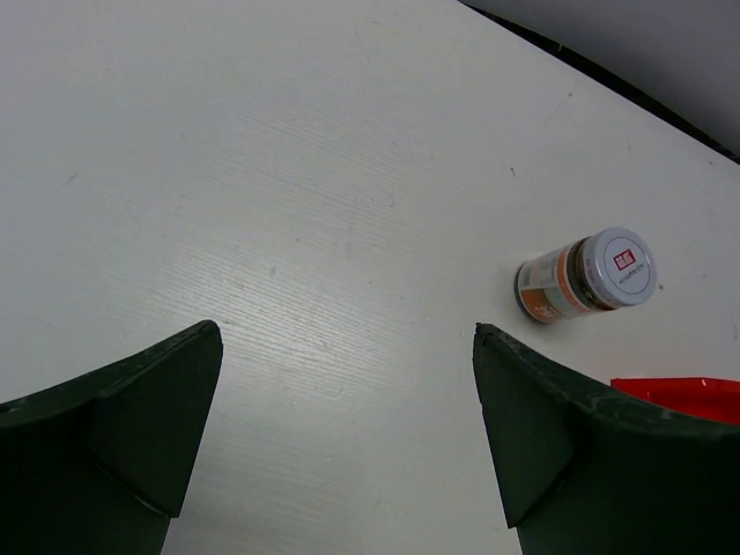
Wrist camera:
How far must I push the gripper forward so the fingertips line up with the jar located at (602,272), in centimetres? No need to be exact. 13 cm
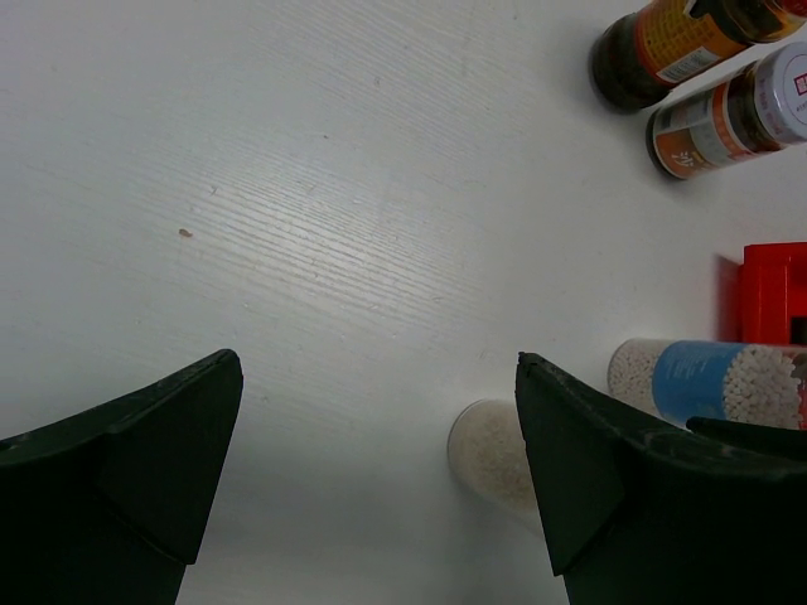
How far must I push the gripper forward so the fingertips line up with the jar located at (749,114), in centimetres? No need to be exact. 21 cm
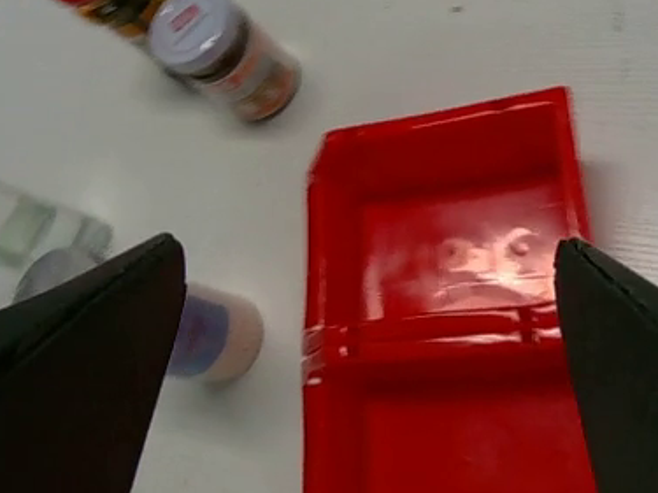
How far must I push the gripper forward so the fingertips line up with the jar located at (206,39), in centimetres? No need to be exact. 26 cm
